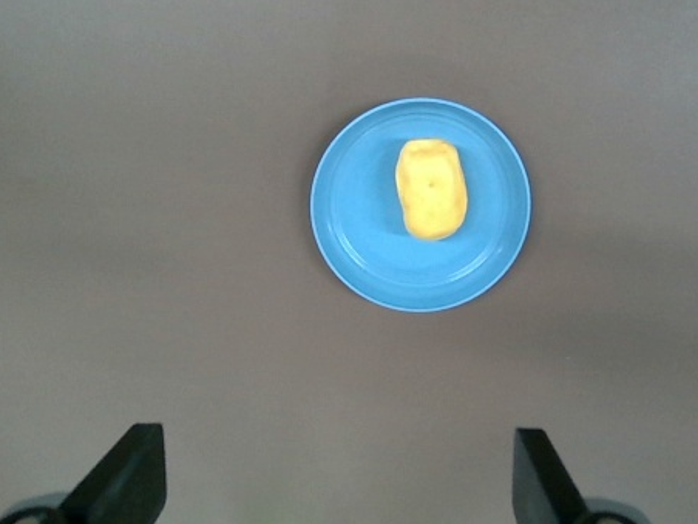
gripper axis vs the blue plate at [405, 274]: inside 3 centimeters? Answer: Nope
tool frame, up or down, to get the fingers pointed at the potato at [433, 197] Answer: up
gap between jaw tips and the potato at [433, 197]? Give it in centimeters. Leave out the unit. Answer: 35.3
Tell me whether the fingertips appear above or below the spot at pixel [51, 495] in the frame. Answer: Above
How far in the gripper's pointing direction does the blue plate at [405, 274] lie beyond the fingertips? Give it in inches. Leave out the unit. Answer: 16.0
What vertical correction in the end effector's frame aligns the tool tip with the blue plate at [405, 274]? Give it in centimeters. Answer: 3.6 down
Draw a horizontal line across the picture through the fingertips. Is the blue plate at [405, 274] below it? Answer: Nope
